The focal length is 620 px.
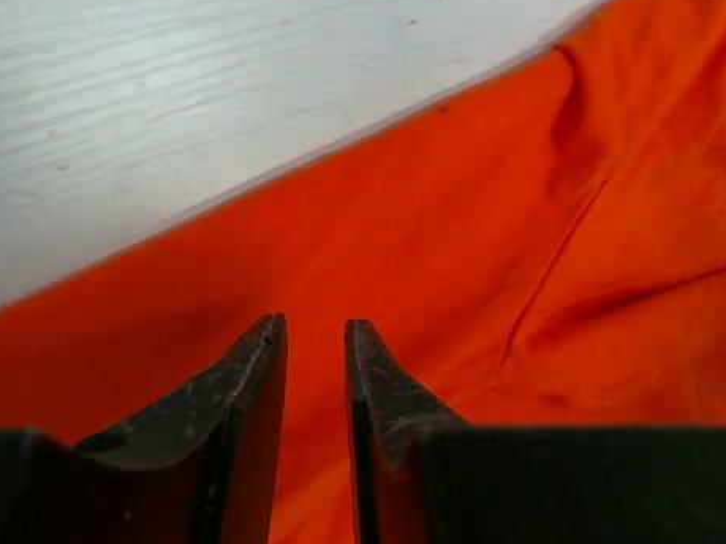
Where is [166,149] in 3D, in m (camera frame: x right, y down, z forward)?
(-0.049, -0.031, 0.154)

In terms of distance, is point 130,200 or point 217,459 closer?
point 217,459

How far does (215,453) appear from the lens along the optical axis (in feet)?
0.254

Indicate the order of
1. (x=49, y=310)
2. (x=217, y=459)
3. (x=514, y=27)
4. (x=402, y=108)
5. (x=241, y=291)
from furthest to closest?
(x=514, y=27) > (x=402, y=108) > (x=241, y=291) > (x=49, y=310) > (x=217, y=459)

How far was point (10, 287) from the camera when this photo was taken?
13.9cm

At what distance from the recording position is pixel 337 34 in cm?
17.5

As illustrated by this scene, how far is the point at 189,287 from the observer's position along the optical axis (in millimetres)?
161

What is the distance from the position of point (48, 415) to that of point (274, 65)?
106 millimetres

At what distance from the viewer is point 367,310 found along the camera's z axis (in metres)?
0.196

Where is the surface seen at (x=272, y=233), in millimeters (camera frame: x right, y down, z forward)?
(-25, -11, 172)

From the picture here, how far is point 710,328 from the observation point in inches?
10.82

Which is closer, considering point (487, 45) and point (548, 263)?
point (487, 45)

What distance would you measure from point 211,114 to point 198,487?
11.3cm

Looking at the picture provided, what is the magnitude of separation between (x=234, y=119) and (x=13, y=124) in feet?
0.174

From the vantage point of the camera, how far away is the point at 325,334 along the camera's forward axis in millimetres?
188

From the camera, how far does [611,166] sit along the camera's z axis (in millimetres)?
235

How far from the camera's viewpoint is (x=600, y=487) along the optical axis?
33 mm

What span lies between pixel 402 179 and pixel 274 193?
1.73 inches

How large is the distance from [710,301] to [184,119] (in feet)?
0.764

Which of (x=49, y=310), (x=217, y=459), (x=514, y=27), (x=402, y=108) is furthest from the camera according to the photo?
(x=514, y=27)

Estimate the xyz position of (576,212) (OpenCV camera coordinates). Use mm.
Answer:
(79, -22, 232)

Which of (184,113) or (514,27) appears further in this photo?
(514,27)

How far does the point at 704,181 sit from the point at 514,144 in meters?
0.121
